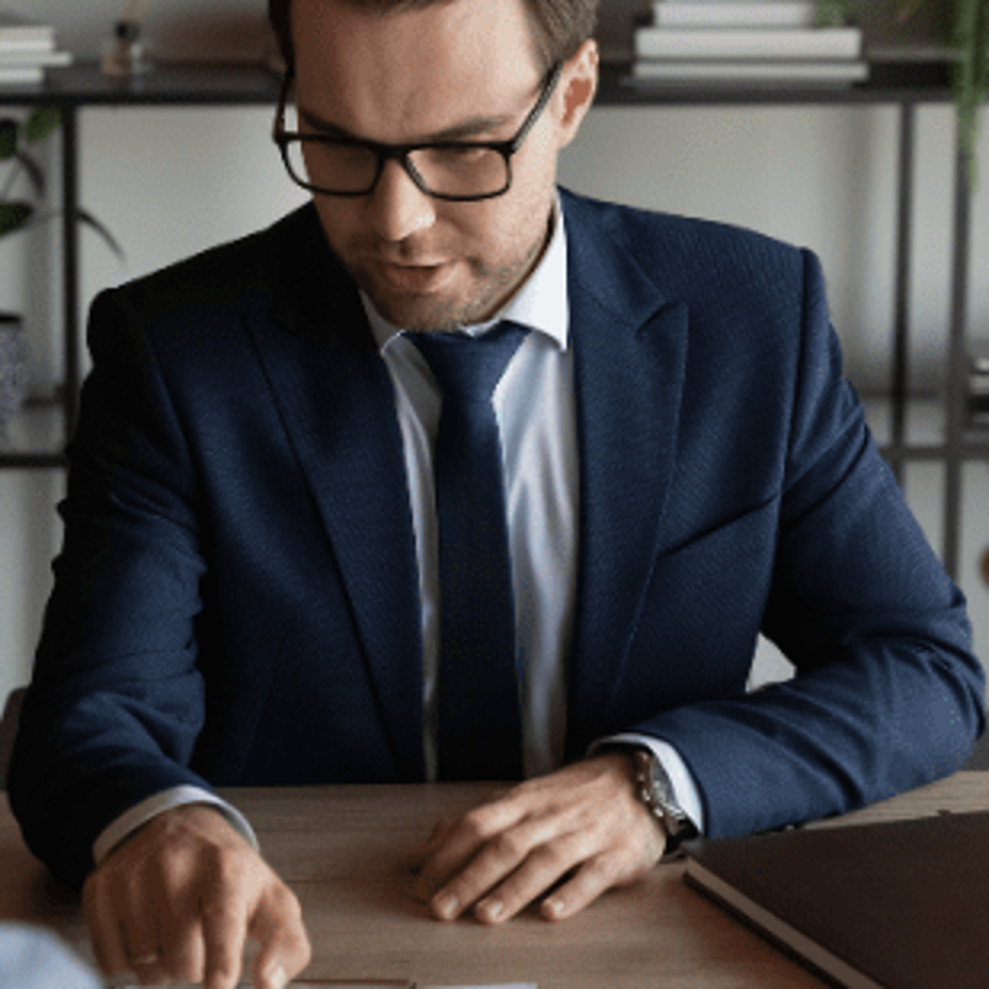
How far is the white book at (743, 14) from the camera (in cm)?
297.5
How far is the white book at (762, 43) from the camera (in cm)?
296.7
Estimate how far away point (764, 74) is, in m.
2.98
